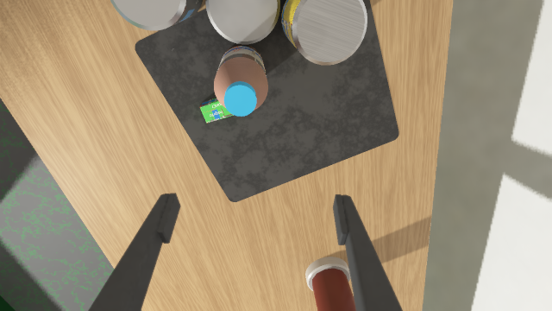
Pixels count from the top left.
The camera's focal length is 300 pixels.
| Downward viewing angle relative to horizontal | 61° |
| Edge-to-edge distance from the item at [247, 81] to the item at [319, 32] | 4.1 centimeters |
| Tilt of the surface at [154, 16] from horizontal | 0° |
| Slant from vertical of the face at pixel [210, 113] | 90° |
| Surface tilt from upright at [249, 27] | 90° |
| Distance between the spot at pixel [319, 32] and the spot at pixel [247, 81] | 8.4 centimeters |
